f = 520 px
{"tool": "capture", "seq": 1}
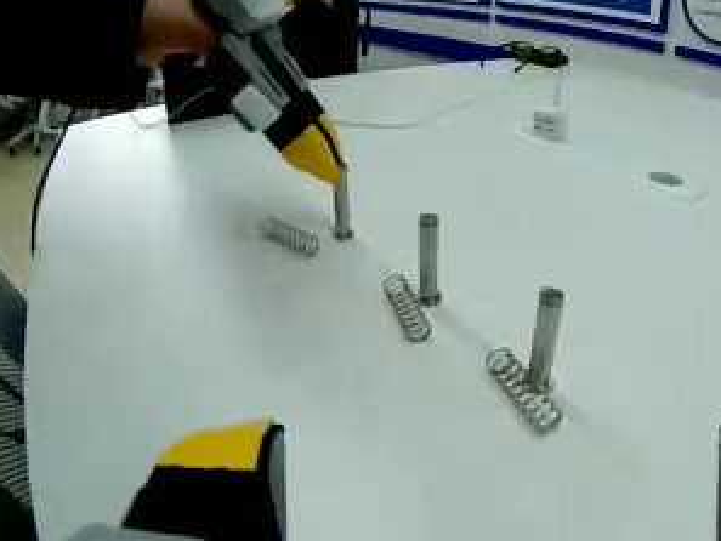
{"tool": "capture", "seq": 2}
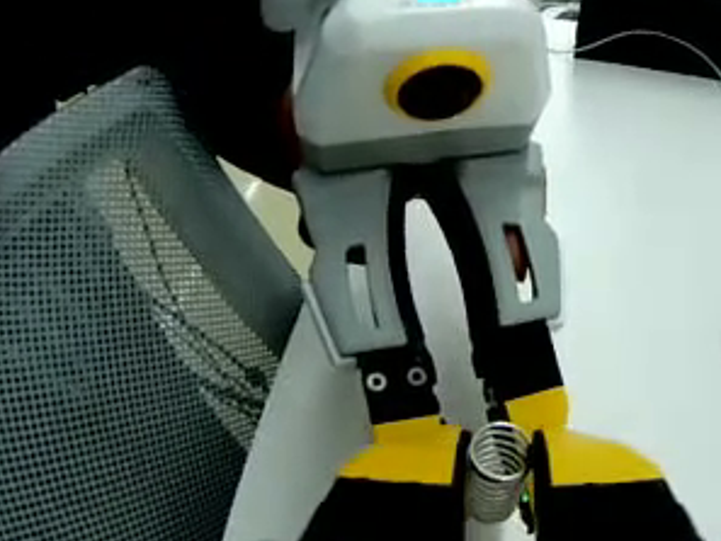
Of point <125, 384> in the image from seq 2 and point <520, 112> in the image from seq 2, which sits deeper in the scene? point <125, 384> in the image from seq 2
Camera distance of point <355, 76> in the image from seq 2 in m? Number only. 0.119
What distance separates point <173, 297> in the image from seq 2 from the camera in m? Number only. 0.261
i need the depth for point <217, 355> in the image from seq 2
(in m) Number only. 0.282
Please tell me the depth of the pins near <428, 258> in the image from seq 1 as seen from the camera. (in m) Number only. 0.301
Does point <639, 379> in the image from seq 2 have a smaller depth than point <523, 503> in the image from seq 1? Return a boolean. False
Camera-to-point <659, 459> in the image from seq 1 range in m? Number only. 0.194
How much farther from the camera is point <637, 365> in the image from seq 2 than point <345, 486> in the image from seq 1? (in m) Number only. 0.036
